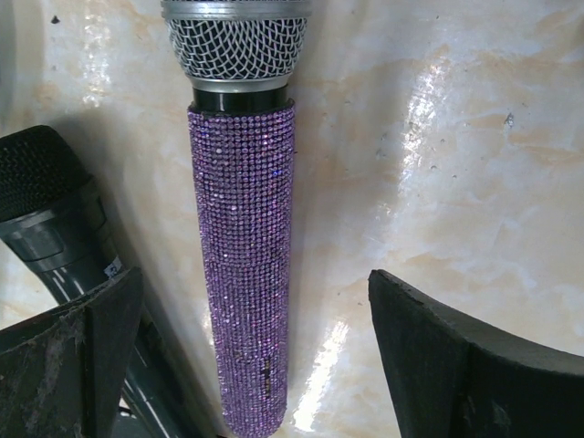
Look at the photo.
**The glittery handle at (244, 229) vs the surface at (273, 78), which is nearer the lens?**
Between the glittery handle at (244, 229) and the surface at (273, 78), the one closer to the camera is the surface at (273, 78).

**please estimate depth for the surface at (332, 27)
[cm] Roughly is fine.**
Measured from the camera, the surface at (332, 27) is 16 cm away.

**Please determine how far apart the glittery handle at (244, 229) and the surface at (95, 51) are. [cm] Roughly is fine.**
The actual distance between the glittery handle at (244, 229) and the surface at (95, 51) is close to 10 cm.

